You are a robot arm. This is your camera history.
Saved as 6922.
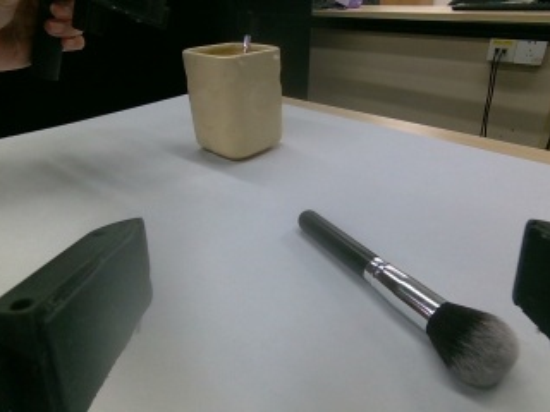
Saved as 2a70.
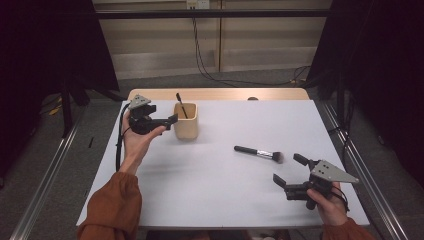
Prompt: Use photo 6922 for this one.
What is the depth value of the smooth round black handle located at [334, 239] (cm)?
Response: 25.2

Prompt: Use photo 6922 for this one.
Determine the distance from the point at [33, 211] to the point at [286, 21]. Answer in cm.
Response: 113.0

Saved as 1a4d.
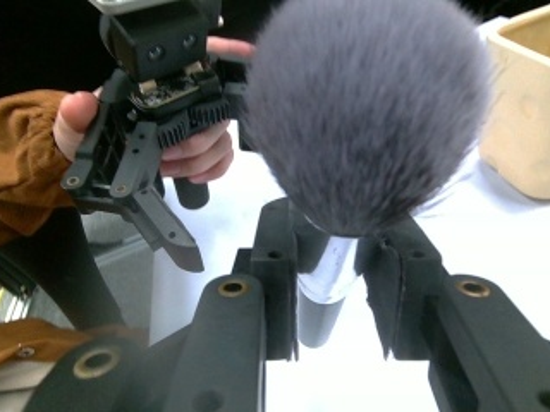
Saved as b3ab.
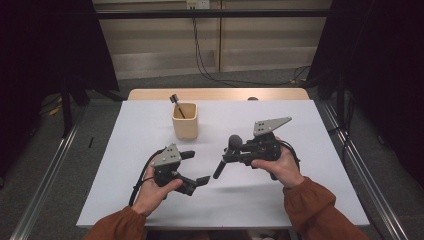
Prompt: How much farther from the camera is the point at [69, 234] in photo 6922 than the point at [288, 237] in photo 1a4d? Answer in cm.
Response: 21.9

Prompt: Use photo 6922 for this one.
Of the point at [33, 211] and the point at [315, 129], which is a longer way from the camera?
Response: point at [315, 129]

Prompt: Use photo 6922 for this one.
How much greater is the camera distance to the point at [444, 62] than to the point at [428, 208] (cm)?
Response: 103.8

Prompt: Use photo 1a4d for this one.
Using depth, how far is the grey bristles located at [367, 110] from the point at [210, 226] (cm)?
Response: 31.3

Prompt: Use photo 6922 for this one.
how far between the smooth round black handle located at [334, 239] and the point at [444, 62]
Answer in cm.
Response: 135.7

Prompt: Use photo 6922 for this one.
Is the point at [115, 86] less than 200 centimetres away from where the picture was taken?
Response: Yes

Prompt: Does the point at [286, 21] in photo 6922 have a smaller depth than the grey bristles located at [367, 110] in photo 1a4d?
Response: No

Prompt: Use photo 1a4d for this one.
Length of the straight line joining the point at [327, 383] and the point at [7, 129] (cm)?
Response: 28.3

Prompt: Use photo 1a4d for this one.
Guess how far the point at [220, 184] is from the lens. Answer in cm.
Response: 39.8

